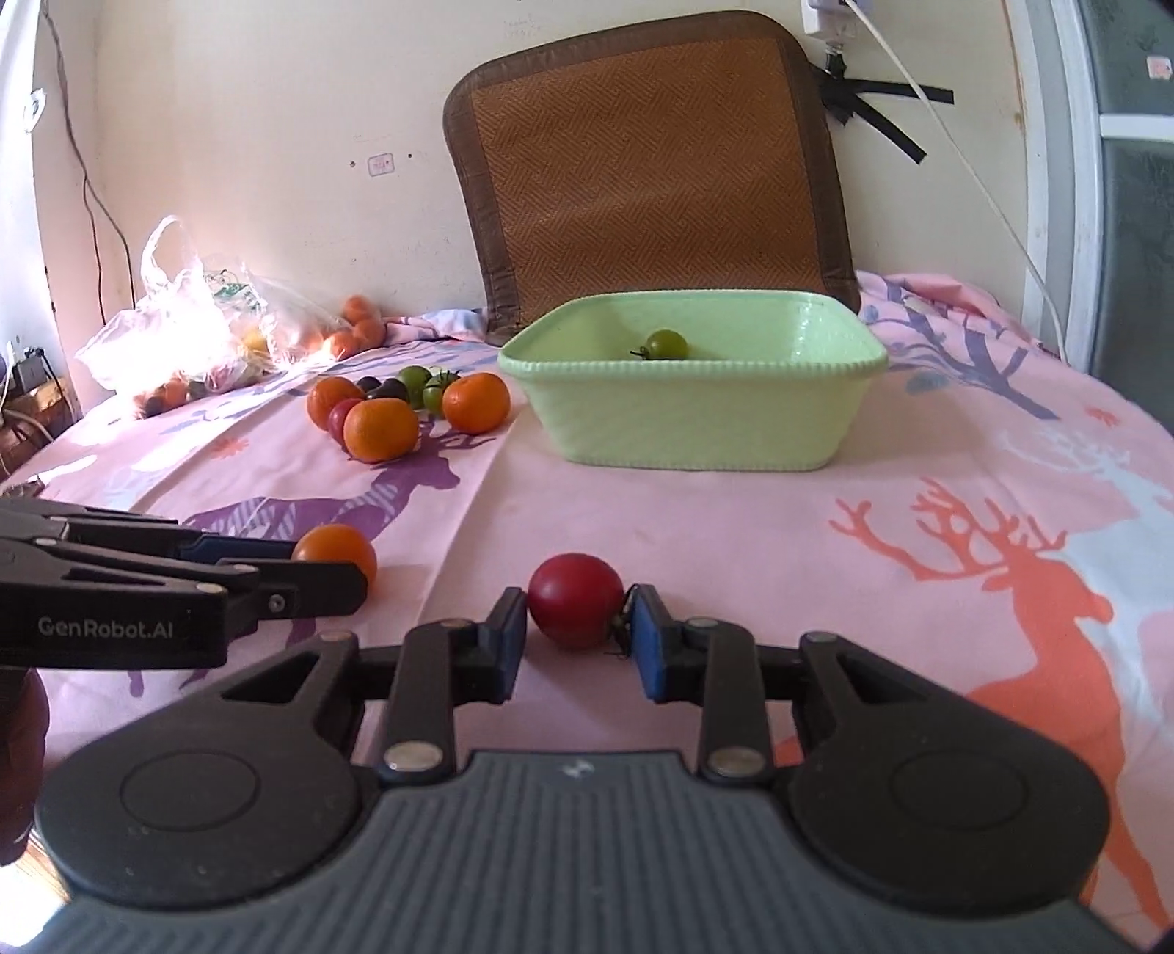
The red tomato at 572,594 lies, in relation to the green basket at 776,376, on the left side of it in the image.
In this shot, the vertical image direction of the green basket at 776,376 with respect to the red tomato at 572,594 is up.
